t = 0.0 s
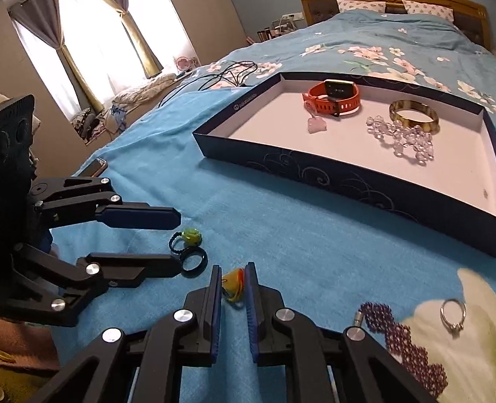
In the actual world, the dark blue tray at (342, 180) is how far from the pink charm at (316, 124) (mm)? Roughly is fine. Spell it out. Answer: ninety-nine millimetres
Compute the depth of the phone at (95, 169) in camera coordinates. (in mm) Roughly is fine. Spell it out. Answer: three hundred thirty-six millimetres
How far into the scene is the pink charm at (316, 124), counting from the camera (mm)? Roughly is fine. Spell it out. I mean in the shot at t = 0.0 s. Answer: two hundred twenty-two millimetres
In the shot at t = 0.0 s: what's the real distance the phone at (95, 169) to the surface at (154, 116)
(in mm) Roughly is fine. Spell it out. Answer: one hundred seventy-three millimetres
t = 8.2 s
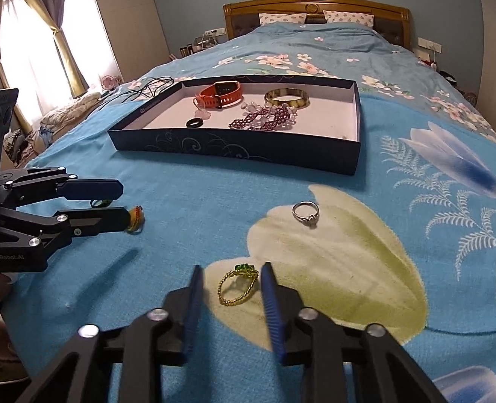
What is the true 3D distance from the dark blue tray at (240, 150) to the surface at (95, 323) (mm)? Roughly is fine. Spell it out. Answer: one hundred eighty-one millimetres
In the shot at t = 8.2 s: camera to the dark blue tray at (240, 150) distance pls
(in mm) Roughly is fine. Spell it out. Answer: two hundred four millimetres
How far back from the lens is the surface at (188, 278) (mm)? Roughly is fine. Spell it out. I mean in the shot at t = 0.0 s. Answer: one hundred forty-eight millimetres
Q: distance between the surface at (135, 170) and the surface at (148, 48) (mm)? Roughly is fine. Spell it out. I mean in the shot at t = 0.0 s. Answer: two thousand four hundred forty-five millimetres
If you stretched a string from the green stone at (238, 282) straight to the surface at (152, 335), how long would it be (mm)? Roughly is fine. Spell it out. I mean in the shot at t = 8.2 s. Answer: sixty-nine millimetres
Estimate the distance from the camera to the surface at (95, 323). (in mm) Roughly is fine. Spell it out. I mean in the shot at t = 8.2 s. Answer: one hundred eleven millimetres
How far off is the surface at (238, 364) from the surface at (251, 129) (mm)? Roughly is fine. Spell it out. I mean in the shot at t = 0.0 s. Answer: two hundred thirty-seven millimetres
